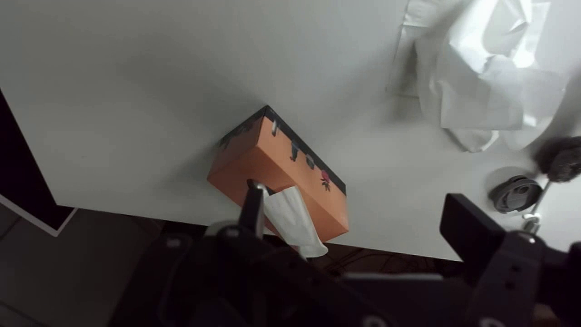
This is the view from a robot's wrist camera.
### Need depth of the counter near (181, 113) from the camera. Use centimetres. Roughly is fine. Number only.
61

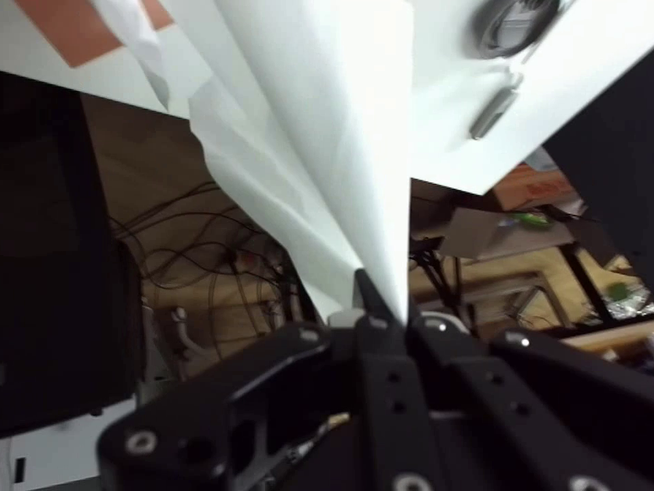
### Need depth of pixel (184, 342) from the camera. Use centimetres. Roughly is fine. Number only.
196

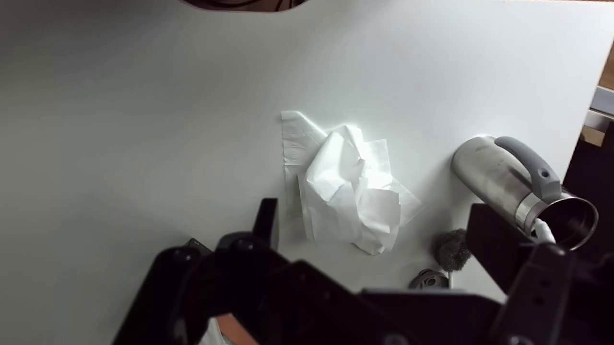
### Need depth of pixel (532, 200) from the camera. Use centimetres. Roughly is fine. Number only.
45

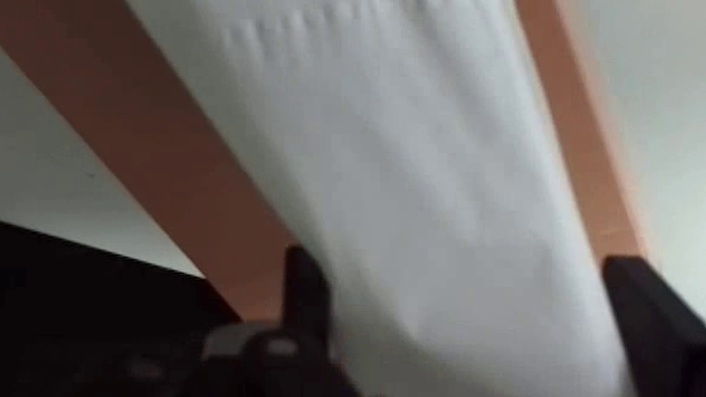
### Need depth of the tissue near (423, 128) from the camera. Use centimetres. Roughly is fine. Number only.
14

